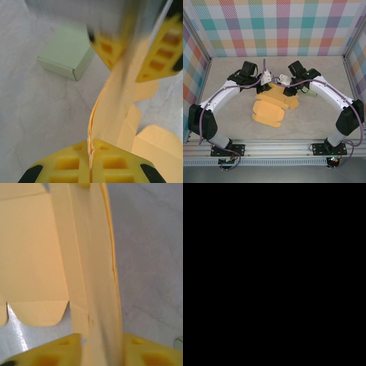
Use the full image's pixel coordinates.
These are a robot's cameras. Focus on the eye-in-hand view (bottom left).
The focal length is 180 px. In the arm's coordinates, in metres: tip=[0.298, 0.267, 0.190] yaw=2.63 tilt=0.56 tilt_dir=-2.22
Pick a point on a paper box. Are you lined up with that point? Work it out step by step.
Paper box: pixel (20, 249)
Where the gripper would land: (91, 311)
Gap right in the picture ≈ -0.103 m
Gap up in the picture ≈ 0.091 m
Picture right, in the arm's axes = (cos(yaw), sin(yaw)) = (cos(2.63), sin(2.63)) = (-0.872, 0.490)
Picture up, in the arm's axes = (-sin(yaw), cos(yaw)) = (-0.490, -0.872)
Move = gap right · picture right + gap up · picture up = -0.103 · (-0.872, 0.490) + 0.091 · (-0.490, -0.872) = (0.045, -0.130) m
Goal = tip + move = (0.298, 0.267) + (0.045, -0.130) = (0.343, 0.137) m
Distance to move = √(0.045² + (-0.130)²) = 0.138 m
Lined up (within 0.02 m)? 0.138 ≥ 0.02, so no
